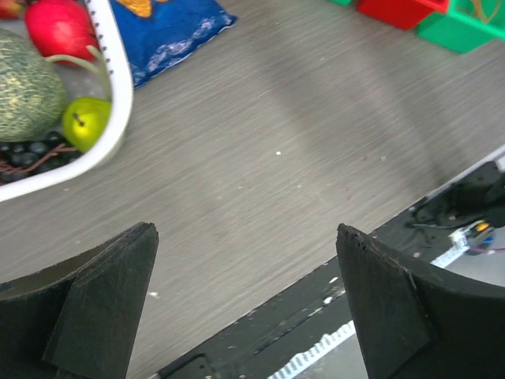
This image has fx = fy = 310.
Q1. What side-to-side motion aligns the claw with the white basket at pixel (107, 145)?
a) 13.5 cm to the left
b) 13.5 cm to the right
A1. a) 13.5 cm to the left

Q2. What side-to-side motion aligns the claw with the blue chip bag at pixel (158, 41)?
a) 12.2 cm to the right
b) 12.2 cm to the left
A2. b) 12.2 cm to the left

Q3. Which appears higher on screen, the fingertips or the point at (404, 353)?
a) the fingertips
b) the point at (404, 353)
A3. a) the fingertips

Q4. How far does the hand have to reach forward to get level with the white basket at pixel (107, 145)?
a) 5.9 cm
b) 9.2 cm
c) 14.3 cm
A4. c) 14.3 cm

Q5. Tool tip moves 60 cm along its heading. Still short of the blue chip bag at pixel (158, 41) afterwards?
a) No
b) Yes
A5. a) No

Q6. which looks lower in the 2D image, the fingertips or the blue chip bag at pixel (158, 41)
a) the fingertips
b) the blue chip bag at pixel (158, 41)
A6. a) the fingertips

